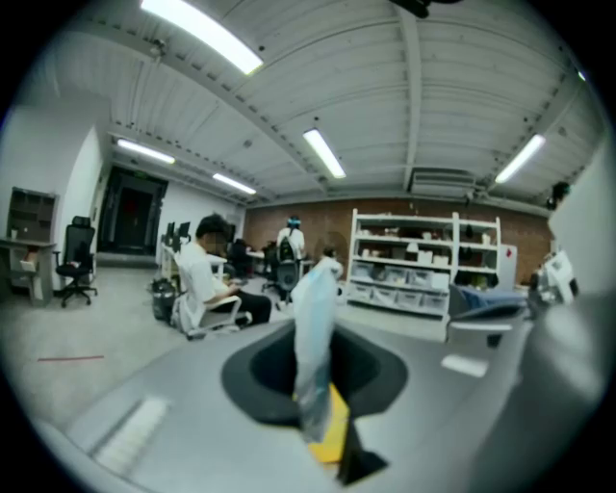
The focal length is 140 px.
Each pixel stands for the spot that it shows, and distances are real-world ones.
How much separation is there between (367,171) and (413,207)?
5.272 ft

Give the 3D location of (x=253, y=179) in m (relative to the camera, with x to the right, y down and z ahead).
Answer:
(-1.747, -2.014, 4.034)

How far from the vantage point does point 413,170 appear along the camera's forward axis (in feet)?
8.84

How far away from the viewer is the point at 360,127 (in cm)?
189.8

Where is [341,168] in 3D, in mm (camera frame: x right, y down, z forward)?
(564, -1452, 2537)

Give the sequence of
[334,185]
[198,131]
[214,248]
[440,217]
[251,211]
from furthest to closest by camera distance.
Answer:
[251,211] → [334,185] → [440,217] → [198,131] → [214,248]

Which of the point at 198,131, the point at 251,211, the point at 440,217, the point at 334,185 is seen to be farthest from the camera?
the point at 251,211

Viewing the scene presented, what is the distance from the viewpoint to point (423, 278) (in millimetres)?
2437

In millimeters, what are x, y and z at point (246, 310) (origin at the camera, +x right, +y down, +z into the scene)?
(-626, 631, 1285)

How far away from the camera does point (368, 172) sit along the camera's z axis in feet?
10.69

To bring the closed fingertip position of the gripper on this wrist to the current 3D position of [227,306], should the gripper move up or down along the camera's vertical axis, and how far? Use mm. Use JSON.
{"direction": "down", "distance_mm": 479}

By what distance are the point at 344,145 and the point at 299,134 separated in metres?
0.85

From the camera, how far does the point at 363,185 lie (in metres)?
3.90

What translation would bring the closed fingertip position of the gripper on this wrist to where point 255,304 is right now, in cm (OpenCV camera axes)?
(-55.8, 53.0, 122.3)

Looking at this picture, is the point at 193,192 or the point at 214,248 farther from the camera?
the point at 193,192

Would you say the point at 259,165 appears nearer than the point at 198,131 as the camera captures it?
No

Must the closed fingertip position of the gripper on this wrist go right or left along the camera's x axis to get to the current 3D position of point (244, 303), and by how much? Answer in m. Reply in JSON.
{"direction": "left", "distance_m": 0.638}

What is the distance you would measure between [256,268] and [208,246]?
395.6 cm

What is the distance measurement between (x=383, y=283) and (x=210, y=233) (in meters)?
2.96

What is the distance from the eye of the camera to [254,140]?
233.4 centimetres

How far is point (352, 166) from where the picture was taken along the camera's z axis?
3.08 m

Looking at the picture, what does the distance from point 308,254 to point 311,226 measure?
0.87 metres

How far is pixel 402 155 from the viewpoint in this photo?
235.9cm

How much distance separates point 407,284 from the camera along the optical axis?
2.54 m

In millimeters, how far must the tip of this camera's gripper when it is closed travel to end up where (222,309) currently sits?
1347

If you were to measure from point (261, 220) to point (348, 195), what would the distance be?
320.4cm

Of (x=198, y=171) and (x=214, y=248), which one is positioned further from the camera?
(x=198, y=171)
